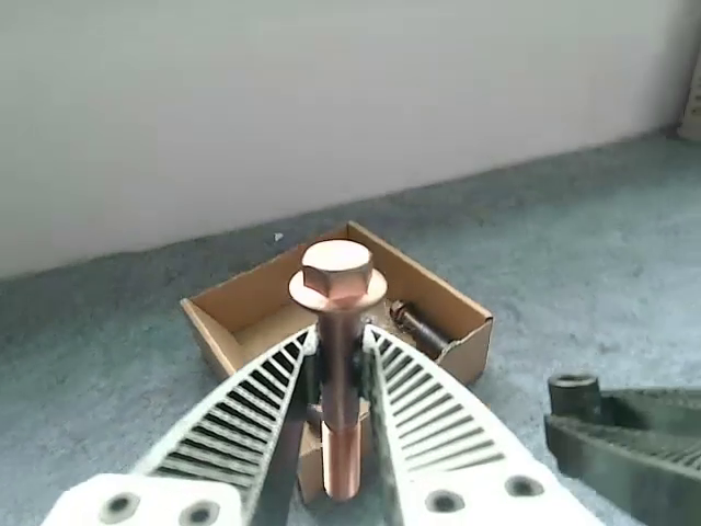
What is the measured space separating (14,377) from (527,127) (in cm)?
53.9

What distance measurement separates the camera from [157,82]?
0.418 meters

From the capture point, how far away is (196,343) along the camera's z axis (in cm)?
39.1

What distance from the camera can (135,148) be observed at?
444 mm

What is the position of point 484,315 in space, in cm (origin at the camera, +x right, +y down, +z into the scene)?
(8.6, 3.4, 31.9)

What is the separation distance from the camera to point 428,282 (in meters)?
0.355

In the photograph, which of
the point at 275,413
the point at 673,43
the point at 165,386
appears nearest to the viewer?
the point at 275,413

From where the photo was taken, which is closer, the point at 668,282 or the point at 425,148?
the point at 668,282

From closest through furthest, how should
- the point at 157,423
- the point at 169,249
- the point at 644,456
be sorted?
the point at 644,456
the point at 157,423
the point at 169,249

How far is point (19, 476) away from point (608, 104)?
2.107 feet

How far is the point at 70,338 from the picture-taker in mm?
407

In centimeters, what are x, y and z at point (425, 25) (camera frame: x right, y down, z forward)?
(6.8, -21.6, 45.2)

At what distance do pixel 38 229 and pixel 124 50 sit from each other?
0.188 metres

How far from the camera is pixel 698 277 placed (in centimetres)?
40.4

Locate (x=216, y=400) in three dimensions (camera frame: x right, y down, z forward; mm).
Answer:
(-27, 28, 100)

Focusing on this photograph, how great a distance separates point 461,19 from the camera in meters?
0.458

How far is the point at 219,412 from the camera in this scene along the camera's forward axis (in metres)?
0.097

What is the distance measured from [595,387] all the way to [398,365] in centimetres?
11.0

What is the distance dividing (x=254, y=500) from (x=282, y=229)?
1.447 ft

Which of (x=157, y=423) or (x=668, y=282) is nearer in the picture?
(x=157, y=423)

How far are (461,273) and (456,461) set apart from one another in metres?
0.358

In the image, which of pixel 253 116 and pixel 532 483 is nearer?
pixel 532 483

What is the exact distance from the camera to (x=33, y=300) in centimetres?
44.8
